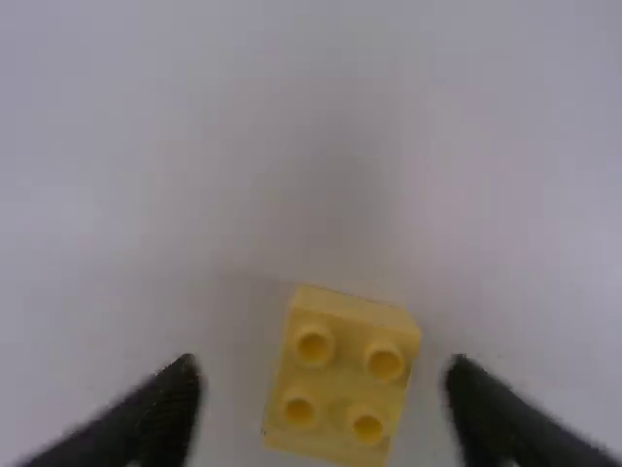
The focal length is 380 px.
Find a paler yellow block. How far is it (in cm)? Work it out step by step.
Location: (351, 347)
Endpoints: (279, 363), (404, 393)
Size in the image = sqrt((404 - 279)^2 + (393 - 363)^2) = 129 px
Real size: about 2.9 cm
Depth = focal length * real size / size in the image = 380 * 2.9 / 129 = 8.5 cm
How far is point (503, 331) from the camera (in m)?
0.107
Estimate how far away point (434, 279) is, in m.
0.106
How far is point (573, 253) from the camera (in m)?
0.103
